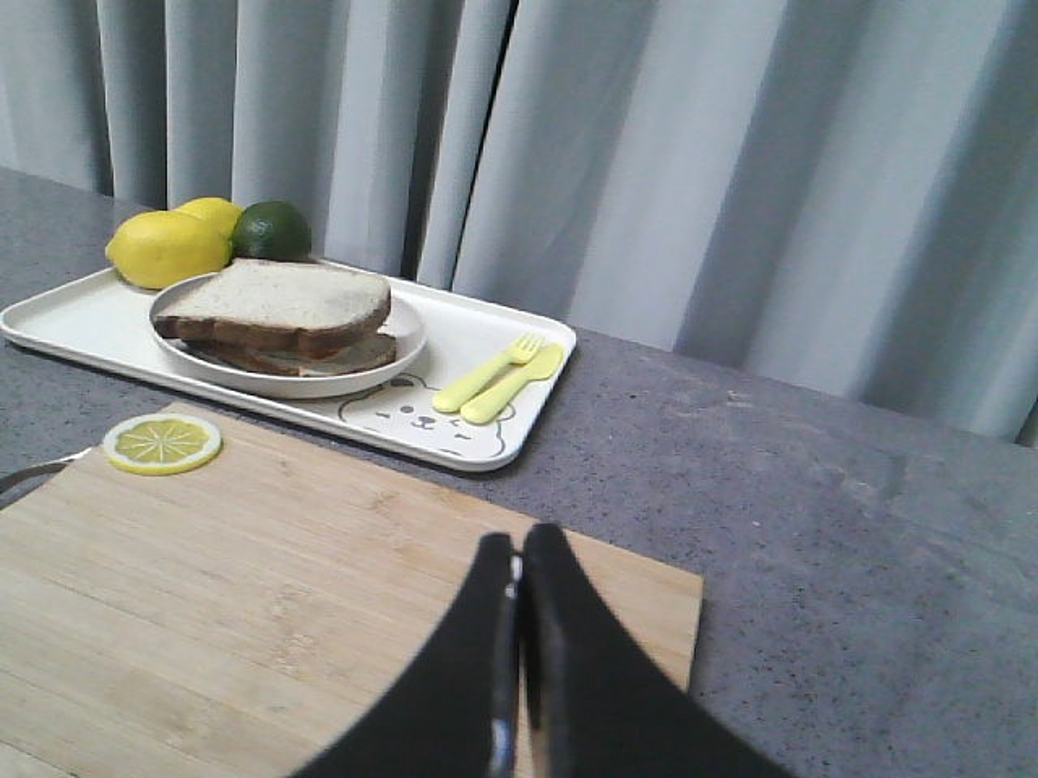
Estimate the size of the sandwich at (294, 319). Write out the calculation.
True size ~ 14.5 cm
Endpoints: (163, 309), (380, 326)
Size in pixels = sqrt((380 - 163)**2 + (326 - 309)**2) = 218 px
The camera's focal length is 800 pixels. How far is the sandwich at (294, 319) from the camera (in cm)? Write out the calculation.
Distance = focal length * true size / size in pixels = 800 * 14.5 / 218 = 53.2 cm
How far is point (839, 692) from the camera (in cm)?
38.2
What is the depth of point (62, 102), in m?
0.839
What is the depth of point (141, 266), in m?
0.632
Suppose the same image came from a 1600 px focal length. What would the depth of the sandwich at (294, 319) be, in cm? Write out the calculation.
Distance = focal length * true size / size in pixels = 1600 * 14.5 / 218 = 106.4 cm
